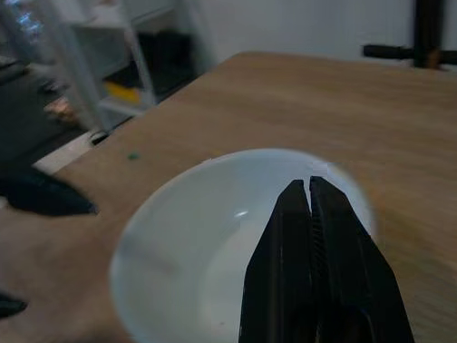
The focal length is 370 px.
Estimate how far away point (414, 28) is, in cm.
67.9
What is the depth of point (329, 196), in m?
0.09
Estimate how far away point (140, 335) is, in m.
0.17
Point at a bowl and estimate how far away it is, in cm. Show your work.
Location: (155, 265)
Edges: (131, 335), (323, 160)
Apparent span = sqrt((323 - 131)^2 + (335 - 160)^2) = 260 px
True span: about 13.7 cm
Distance = focal length * true span / apparent span = 370 * 13.7 / 260 = 19.5 cm
